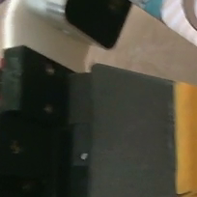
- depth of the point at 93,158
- 12.9 centimeters
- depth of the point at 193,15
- 12.7 centimeters
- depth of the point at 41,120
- 13.9 centimeters
